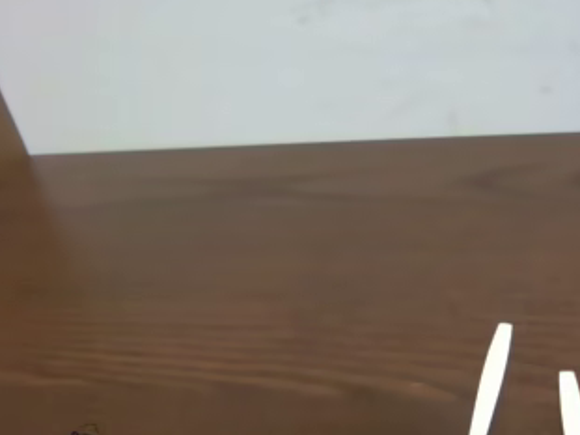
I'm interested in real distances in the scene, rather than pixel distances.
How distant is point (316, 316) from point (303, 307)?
1.5cm

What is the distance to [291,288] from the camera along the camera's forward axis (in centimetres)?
43.3

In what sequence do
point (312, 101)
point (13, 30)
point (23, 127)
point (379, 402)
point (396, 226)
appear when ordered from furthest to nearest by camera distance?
point (23, 127), point (13, 30), point (312, 101), point (396, 226), point (379, 402)

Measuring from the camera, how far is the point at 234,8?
609mm

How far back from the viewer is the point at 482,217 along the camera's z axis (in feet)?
1.520

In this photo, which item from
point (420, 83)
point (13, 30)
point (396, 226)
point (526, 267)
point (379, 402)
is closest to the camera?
point (379, 402)

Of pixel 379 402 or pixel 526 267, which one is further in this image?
pixel 526 267

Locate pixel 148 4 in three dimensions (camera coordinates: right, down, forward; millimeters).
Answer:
(-135, -208, 637)

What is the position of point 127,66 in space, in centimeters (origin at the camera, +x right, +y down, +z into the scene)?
(-16.6, -15.7, 67.8)

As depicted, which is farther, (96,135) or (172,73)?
(96,135)

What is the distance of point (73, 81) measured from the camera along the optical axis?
0.710 m

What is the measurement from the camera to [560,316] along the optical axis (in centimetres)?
34.9

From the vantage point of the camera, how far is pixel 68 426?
361mm

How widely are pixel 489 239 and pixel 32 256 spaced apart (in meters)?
0.385

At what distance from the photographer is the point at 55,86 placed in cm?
72.1

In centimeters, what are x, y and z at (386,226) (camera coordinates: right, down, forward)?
(7.9, 0.8, 48.1)

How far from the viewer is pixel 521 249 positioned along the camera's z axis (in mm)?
417

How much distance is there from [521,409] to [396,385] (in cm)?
7.0

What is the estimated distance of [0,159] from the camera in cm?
74.6

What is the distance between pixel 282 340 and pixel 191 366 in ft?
0.190

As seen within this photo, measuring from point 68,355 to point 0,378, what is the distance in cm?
4.2

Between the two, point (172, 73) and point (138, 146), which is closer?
point (172, 73)

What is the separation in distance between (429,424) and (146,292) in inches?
9.83
